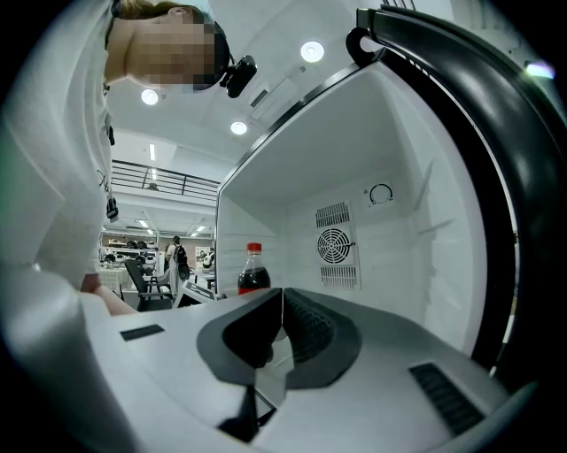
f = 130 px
Query: Tell me the distance from the camera to the spot at column 337, row 245.
Result: 0.305 m
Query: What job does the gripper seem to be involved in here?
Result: Putting a drink into or taking it out of a small fridge
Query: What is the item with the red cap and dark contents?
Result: A bottle of dark soda
Query: Estimate the camera's range to the bottle at column 254, row 270.
Result: 0.233 m
Query: Of the surface at column 358, row 134 and the surface at column 327, row 287, which has the smaller depth?
Result: the surface at column 358, row 134
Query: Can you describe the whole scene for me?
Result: A wide-angle view looks past a gripper's dark jaws into an open white compartment, like a small fridge, with a vented back wall and a bottle of dark drink with a red cap. A person in a light top with a device on their head stands to the left. Behind them is a bright indoor space with ceiling lights, a railing, a chair and another person in the distance.
Query: So which is further, the surface at column 206, row 170 or the surface at column 353, row 240?
Result: the surface at column 206, row 170
